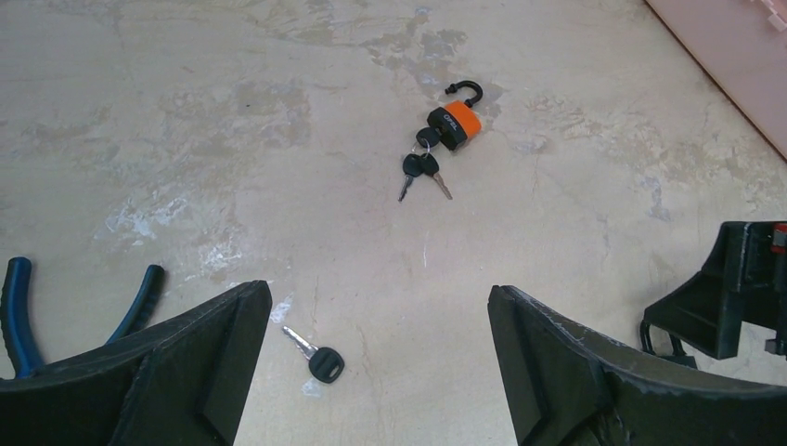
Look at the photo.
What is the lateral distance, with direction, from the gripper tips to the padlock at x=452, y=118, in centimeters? right by 6.3
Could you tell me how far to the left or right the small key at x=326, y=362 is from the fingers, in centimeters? left by 5.4
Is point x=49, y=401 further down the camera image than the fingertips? Yes.
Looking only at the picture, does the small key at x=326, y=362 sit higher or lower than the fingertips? Lower.
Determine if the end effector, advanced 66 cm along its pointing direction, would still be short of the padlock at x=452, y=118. No.
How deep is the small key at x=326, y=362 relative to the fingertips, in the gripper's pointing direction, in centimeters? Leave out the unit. 5.9
